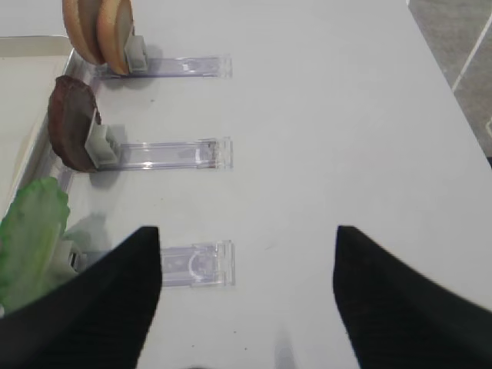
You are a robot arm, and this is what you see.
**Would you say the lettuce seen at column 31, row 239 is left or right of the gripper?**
Looks like left.

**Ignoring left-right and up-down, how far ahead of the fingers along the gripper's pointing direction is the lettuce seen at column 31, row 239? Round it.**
12 cm more.

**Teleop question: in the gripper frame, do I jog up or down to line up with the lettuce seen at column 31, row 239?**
You'd move down.

